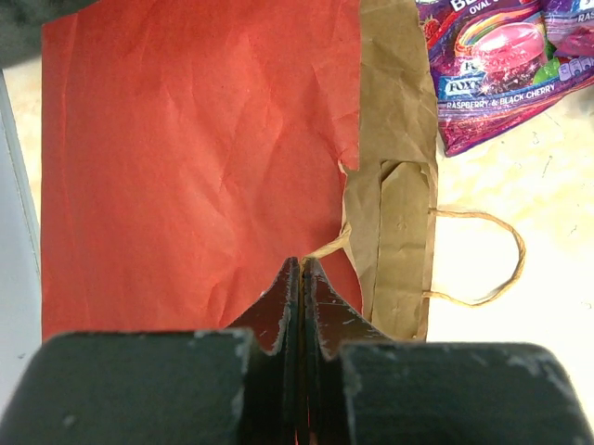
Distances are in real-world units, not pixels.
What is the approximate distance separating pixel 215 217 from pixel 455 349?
12.34 inches

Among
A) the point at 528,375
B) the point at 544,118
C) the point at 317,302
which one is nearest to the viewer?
the point at 528,375

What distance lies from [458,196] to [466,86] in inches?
3.52

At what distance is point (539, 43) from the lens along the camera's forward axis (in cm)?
26.5

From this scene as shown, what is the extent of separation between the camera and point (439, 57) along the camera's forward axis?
0.283m

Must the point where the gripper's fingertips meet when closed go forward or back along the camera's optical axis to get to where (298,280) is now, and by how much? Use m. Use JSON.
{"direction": "back", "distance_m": 0.029}

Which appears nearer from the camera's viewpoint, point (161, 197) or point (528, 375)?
point (528, 375)

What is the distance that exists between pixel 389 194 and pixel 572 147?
0.152 meters

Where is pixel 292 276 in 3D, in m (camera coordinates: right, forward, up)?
(-0.003, 0.123, -0.018)

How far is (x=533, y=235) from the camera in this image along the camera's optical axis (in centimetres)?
30.2

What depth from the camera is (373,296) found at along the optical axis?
0.315m

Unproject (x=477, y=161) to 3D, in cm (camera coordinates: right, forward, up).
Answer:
(15.0, 30.8, 5.2)

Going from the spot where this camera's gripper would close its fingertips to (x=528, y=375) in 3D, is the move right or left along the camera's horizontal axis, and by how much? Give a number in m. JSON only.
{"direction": "right", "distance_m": 0.019}

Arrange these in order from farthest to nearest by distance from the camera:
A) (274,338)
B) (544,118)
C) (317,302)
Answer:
1. (544,118)
2. (317,302)
3. (274,338)

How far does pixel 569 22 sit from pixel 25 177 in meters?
0.543

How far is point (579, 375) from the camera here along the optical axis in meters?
0.300

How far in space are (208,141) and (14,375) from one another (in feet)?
1.148

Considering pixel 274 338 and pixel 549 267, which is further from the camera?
pixel 549 267

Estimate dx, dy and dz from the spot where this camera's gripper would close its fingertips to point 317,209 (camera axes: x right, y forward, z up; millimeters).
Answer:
(13, 164, 30)

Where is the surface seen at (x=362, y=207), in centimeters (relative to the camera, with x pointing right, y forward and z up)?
(5.2, 31.1, 1.4)

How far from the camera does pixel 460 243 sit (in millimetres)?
314

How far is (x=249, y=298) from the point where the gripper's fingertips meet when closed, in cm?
19.9

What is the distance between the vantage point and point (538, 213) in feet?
0.985

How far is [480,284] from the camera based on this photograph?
0.312 m

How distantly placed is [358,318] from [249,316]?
27 millimetres

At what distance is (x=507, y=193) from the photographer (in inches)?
11.99

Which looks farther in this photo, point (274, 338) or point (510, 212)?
point (510, 212)
